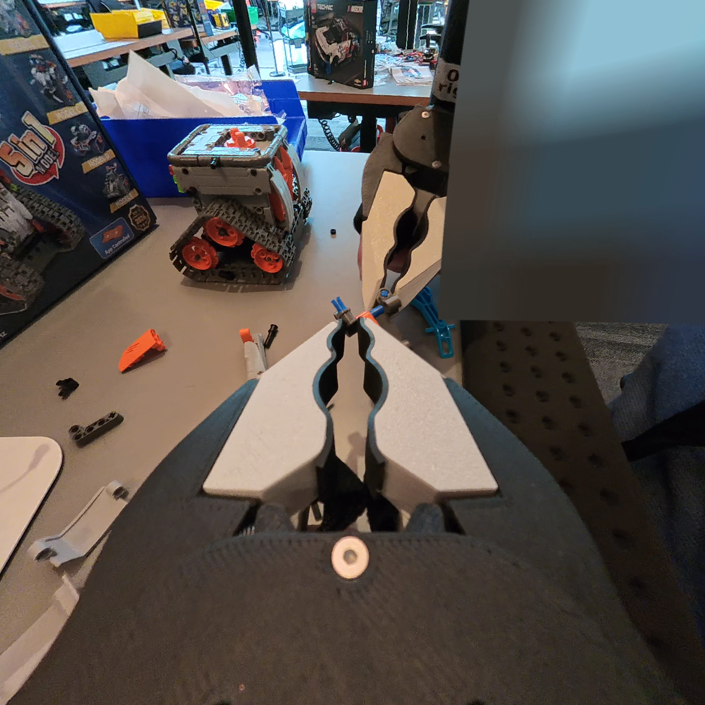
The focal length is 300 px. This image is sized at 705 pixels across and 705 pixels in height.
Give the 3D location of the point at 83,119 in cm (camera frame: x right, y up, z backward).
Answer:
(-27.9, 24.1, -30.7)

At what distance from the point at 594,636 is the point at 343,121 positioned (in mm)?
3337

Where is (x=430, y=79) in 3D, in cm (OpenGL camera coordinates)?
(37.3, 130.4, -141.3)

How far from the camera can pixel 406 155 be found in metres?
0.198

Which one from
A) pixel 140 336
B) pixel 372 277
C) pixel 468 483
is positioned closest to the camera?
pixel 468 483

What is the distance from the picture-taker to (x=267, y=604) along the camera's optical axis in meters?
0.044

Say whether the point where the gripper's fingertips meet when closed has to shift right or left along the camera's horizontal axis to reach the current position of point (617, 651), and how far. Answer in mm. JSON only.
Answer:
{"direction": "right", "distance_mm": 38}

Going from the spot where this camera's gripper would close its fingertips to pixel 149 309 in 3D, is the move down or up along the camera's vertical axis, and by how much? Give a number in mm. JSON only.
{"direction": "up", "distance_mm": 30}

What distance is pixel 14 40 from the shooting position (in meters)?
0.251

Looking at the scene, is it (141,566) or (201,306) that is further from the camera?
(201,306)

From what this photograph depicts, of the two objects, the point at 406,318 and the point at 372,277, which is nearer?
the point at 372,277

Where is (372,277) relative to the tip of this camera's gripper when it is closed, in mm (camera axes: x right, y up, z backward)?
(12, 31, -32)

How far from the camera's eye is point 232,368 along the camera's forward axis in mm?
262

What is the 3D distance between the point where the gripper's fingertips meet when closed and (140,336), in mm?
225

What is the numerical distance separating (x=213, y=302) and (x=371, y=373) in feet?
0.891

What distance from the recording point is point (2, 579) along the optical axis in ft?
0.560

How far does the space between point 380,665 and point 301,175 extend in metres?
0.394

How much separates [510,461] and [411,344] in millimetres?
208

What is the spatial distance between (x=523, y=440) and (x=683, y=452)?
0.087m

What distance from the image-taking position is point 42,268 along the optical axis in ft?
0.971

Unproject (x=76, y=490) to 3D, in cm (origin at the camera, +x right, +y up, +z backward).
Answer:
(-18.6, -9.3, -20.0)

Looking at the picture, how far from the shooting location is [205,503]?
0.061 metres

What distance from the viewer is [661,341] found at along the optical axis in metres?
0.225

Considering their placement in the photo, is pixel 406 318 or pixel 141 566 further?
pixel 406 318

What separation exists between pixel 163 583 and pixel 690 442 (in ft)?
0.832

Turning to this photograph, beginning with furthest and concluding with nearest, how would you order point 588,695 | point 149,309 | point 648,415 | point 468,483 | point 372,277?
point 149,309, point 648,415, point 372,277, point 468,483, point 588,695

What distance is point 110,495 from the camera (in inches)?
7.57
